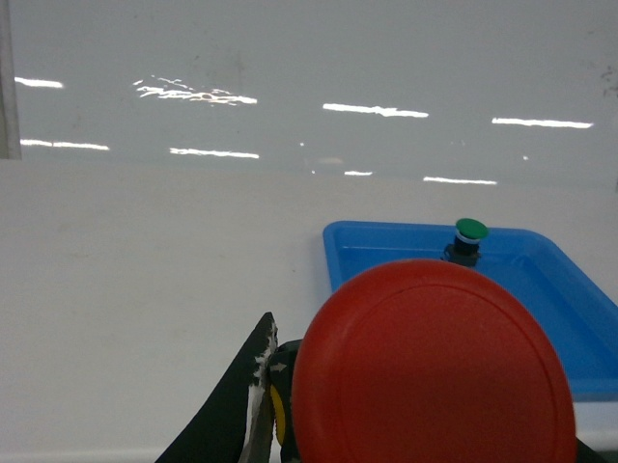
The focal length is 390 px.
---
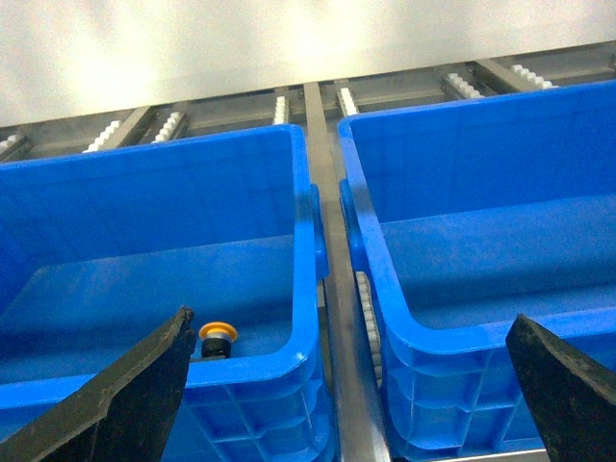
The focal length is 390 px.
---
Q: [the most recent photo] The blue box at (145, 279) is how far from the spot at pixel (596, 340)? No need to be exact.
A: ~49 cm
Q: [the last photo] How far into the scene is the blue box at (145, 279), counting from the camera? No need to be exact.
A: ~51 cm
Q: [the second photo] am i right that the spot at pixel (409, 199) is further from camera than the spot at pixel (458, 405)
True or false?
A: true
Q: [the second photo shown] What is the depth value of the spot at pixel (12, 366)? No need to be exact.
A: ~44 cm
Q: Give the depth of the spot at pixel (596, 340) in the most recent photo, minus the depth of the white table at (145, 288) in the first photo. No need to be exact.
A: -23 cm
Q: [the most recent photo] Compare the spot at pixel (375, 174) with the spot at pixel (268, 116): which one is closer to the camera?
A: the spot at pixel (375, 174)
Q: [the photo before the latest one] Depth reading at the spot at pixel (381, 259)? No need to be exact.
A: ~51 cm
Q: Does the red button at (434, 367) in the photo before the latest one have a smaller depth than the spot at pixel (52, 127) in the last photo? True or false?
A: true
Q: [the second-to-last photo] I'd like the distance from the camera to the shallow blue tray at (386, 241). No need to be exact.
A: ~54 cm
